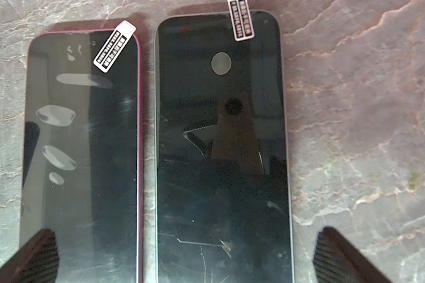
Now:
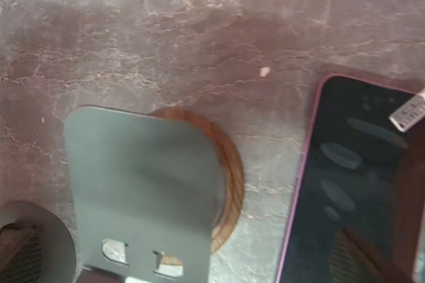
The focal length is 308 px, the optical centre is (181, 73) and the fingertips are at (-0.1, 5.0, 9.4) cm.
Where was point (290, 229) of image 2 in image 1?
[21, 209]
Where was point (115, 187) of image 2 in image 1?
out of view
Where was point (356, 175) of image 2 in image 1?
[71, 132]
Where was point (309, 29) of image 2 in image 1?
out of view
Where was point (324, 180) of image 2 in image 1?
[45, 147]
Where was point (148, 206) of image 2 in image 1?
out of view
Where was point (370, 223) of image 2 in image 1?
[91, 175]
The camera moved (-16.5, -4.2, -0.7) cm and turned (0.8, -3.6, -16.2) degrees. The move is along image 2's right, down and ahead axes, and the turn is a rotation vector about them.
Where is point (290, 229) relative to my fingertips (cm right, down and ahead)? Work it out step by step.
In image 1: (21, 209)
Lens distortion: small
Without the rotation = (21, 209) rotated by (-0.8, 3.6, 16.2) degrees = (13, 163)
Parallax in x = 13 - 290 = -277 px
Pixels from centre = 13 - 181 = -168 px
Depth = (focal length * move right - pixels from centre * move ahead) / parallax = (308 * (-16.5) - (-168) * (-0.7)) / (-277) = (-5082 - 117.6) / (-277) = -5199.6 / (-277) = 18.8 cm
Right of the camera ≈ 6.6 cm
Down from the camera ≈ 8.9 cm
Offset = (right, down, depth) - fingertips = (6.6, 8.9, 18.8) - (-0.1, 5.0, 9.4) = (6.7, 3.9, 9.4) cm
Would closing now pinch that exact spot? no
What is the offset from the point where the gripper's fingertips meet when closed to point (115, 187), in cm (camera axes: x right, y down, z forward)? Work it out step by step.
In image 1: out of view, so can't triangulate
Depth by eye ≈ 13.5 cm
Right of the camera ≈ -2.9 cm
Down from the camera ≈ 4.7 cm
Offset = (right, down, depth) - fingertips = (-2.9, 4.7, 13.5) - (-0.1, 5.0, 9.4) = (-2.8, -0.3, 4.1) cm
Would closing now pinch that exact spot? no
